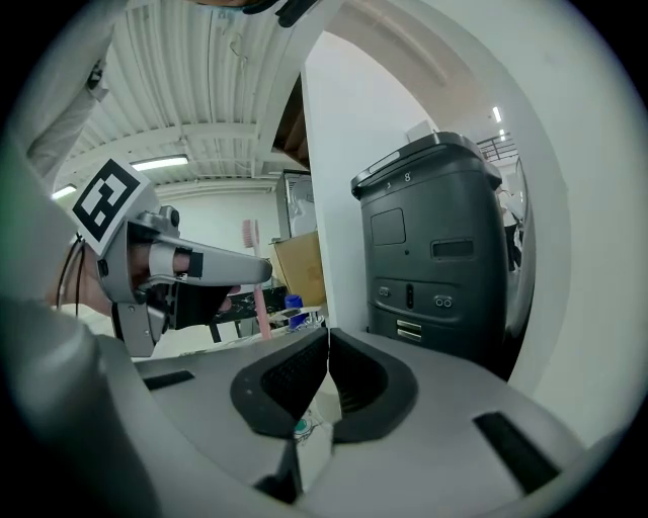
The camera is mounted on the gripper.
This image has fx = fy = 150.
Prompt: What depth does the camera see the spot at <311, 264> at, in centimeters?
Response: It's about 90.1 centimeters away.

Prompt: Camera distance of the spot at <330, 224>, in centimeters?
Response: Roughly 80.3 centimeters from the viewpoint.

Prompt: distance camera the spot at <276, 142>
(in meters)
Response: Somewhere near 2.028 meters.

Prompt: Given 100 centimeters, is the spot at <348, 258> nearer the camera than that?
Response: yes

